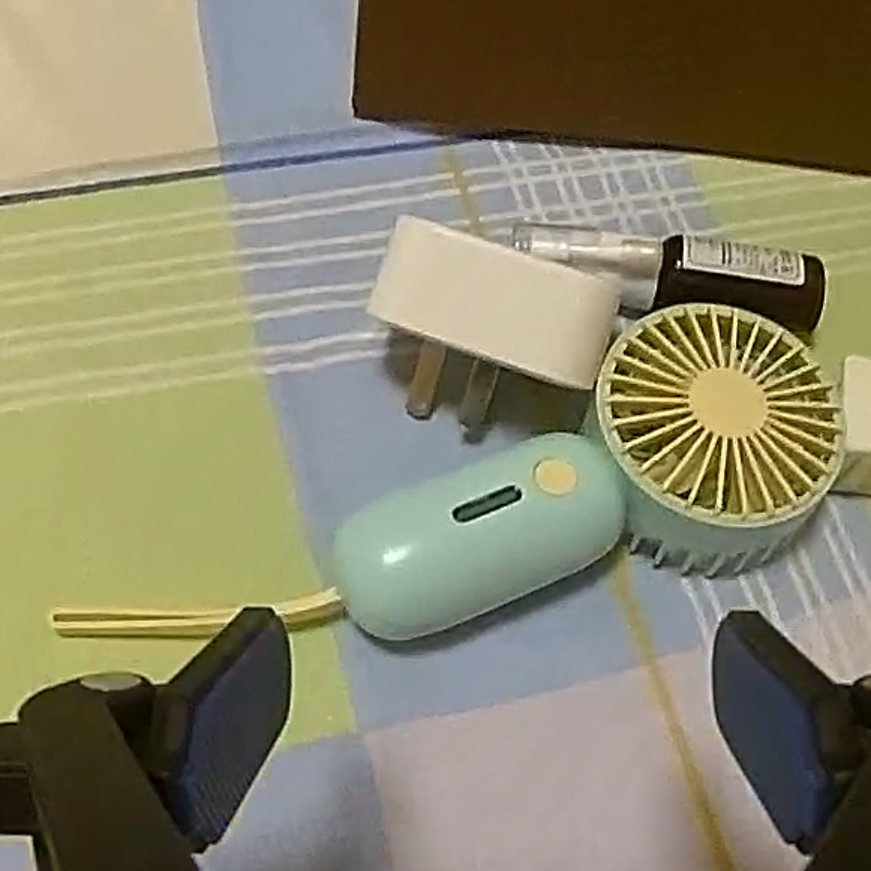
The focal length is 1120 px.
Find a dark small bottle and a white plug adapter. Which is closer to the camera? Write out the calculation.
Dark small bottle: pixel (724, 273), depth ~ 30.5 cm
White plug adapter: pixel (486, 305), depth ~ 26.0 cm
Compare the depths: 26.0 < 30.5
Answer: white plug adapter
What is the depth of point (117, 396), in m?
0.280
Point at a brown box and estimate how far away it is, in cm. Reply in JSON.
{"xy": [769, 5], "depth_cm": 30.8}
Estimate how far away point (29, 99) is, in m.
0.333
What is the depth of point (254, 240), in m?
0.315
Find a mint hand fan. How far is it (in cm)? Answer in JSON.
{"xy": [717, 439], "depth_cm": 26.0}
